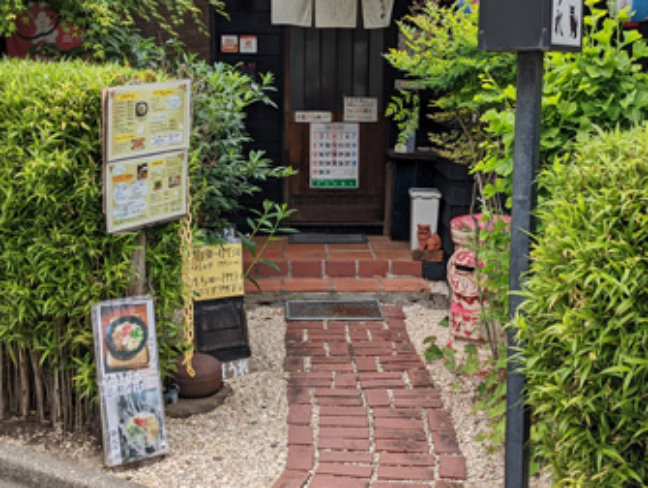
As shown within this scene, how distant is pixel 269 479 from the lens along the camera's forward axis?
3988mm

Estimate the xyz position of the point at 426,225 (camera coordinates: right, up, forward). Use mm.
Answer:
(917, 167, 7408)

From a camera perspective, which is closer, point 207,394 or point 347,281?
point 207,394

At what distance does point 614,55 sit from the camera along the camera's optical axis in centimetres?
386

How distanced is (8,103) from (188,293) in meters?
1.43

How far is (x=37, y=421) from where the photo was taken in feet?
14.9

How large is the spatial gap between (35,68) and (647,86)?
3046mm

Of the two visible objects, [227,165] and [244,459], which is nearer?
[244,459]

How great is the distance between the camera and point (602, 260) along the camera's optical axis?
9.10 ft

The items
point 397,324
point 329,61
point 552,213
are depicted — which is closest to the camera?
point 552,213

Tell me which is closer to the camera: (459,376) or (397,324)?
(459,376)

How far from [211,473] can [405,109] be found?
4306 millimetres

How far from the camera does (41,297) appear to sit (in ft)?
13.5

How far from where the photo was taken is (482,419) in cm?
461

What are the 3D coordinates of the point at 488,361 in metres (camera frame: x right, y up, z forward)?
(0.95, -0.68, 4.85)

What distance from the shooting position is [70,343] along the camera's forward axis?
4.17 meters

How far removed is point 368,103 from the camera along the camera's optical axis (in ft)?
27.9

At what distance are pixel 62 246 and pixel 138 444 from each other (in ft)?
3.35

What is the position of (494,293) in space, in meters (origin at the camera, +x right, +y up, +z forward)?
(0.93, -0.27, 4.52)

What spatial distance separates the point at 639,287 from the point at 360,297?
411 cm

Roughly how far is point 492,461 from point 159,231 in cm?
201

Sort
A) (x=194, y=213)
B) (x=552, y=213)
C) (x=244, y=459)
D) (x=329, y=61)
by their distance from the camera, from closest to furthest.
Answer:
(x=552, y=213) < (x=244, y=459) < (x=194, y=213) < (x=329, y=61)

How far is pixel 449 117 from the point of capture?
229 inches
